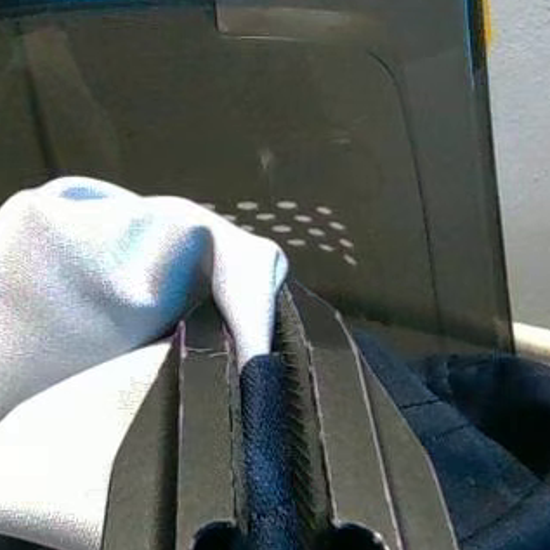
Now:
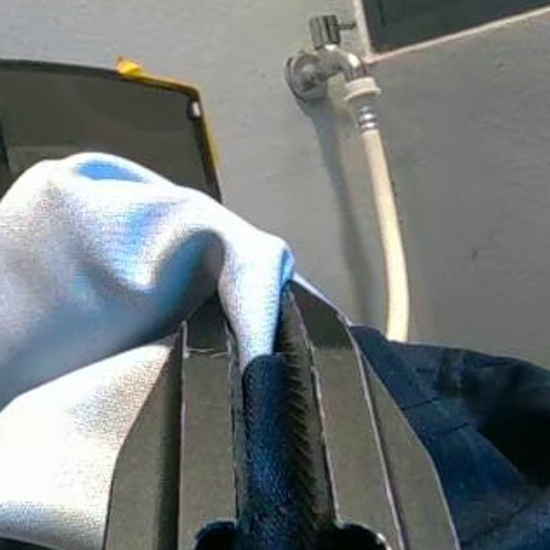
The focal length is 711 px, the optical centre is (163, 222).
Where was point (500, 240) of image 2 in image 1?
out of view
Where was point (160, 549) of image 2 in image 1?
on the gripper
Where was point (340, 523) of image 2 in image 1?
on the gripper
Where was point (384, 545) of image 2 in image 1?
on the gripper
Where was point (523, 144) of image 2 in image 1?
out of view
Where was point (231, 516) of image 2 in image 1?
on the gripper
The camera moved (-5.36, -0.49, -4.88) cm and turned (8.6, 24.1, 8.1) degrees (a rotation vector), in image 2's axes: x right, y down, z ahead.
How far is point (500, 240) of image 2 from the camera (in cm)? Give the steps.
In image 1: out of view, so can't triangulate
Depth ≈ 71.2 cm
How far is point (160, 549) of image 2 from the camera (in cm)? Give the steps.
In image 1: it moves with the camera, so can't triangulate
Depth ≈ 6.5 cm
